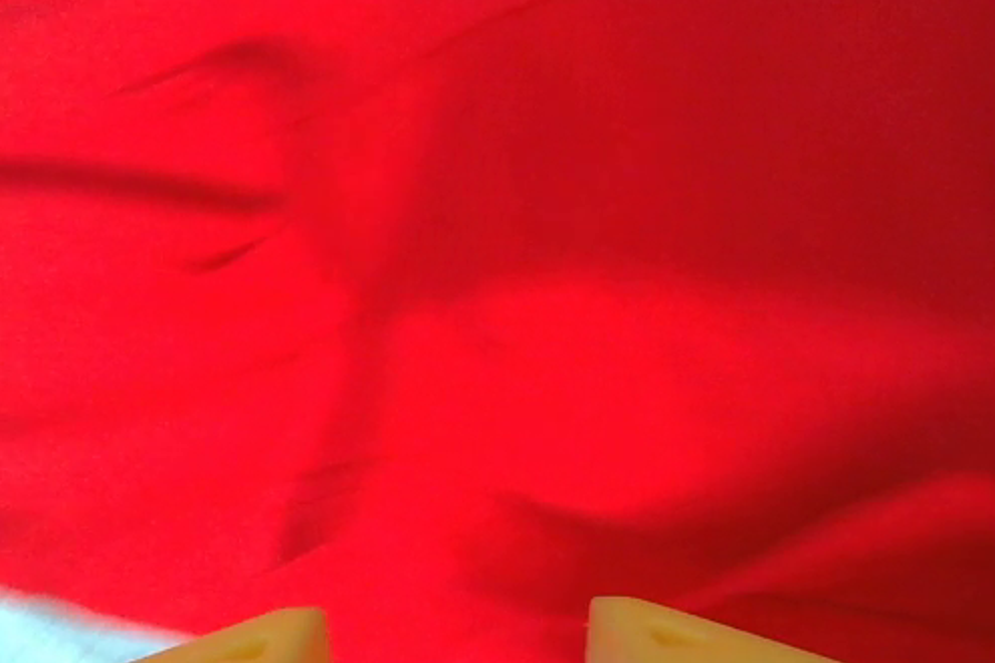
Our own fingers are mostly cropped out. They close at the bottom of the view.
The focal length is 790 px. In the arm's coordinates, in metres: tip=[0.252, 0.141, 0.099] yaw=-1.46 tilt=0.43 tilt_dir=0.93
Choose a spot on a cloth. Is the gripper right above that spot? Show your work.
Cloth: pixel (435, 252)
Going straight down, the gripper lands at: (576, 446)
Offset right in the image ≈ -0.030 m
Offset up in the image ≈ 0.043 m
Image right, in the arm's axes = (cos(yaw), sin(yaw)) = (cos(-1.46), sin(-1.46)) = (0.111, -0.994)
Image up, in the arm's axes = (-sin(yaw), cos(yaw)) = (0.994, 0.111)
Move = offset right · image right + offset up · image up = -0.030 · (0.111, -0.994) + 0.043 · (0.994, 0.111) = (0.039, 0.035) m
Goal = tip + move = (0.252, 0.141) + (0.039, 0.035) = (0.291, 0.176) m
Length of the move = √(0.039² + 0.035²) = 0.052 m
Lined up (within 0.02 m)? 0.052 ≥ 0.02, so no
